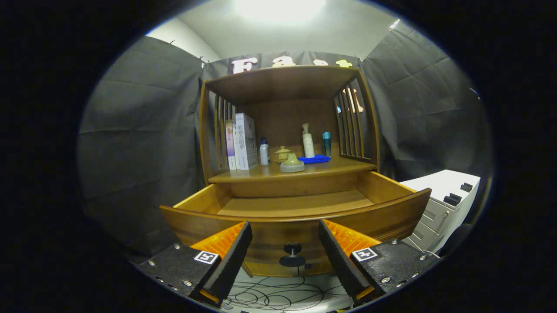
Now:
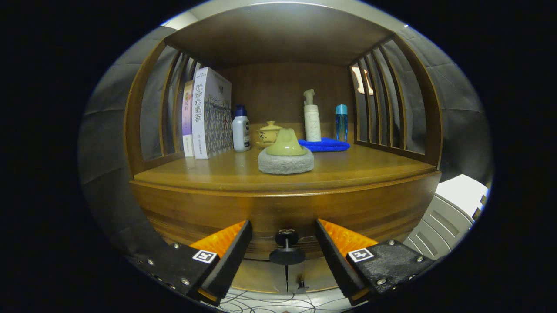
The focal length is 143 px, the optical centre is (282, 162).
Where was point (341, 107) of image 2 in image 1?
[326, 133]
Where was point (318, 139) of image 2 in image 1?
[312, 156]
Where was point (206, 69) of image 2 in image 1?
[242, 115]
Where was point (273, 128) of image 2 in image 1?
[284, 151]
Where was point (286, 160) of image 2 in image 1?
[292, 166]
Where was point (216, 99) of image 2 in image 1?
[248, 134]
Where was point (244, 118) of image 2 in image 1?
[266, 145]
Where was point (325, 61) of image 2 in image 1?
[315, 98]
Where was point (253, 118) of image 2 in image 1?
[270, 143]
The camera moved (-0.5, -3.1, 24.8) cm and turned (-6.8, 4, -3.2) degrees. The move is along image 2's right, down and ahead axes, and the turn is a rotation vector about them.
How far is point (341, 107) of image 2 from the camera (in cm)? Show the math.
In image 1: (326, 133)
Lens distortion: too large to triangulate
Estimated depth ≈ 34.8 cm
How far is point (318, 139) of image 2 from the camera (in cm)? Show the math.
In image 1: (312, 156)
Lens distortion: small
Corrected for the turn = (312, 156) rotated by (6.8, -4, 3.2) degrees = (303, 140)
Disparity in x = 303 - 318 = -15 px
Pixels from centre = 303 - 282 = 21 px
Depth = (focal length · move right - pixels from centre · move ahead) / disparity = (143 · (-0.5) - 21 · 24.8) / (-15) = (-71.5 - 520.8) / (-15) = -592.3 / (-15) = 39.5 cm
